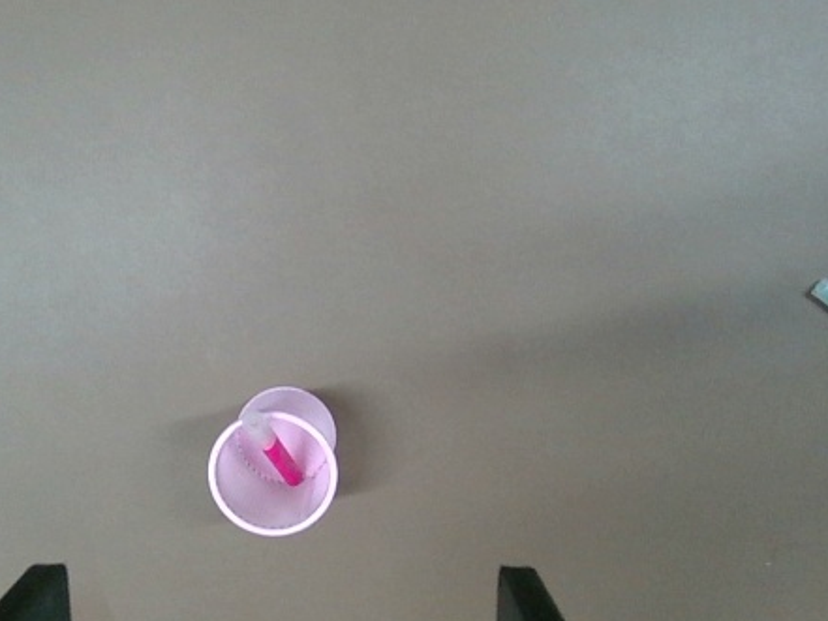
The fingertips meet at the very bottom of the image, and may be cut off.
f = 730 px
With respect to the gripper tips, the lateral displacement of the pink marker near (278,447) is 28 mm left.
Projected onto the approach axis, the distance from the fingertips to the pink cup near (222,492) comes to 351 mm.
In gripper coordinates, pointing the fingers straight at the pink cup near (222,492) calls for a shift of 67 mm left and 81 mm down.
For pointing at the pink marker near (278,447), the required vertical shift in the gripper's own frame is down.
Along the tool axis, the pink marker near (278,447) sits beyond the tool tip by 363 mm.
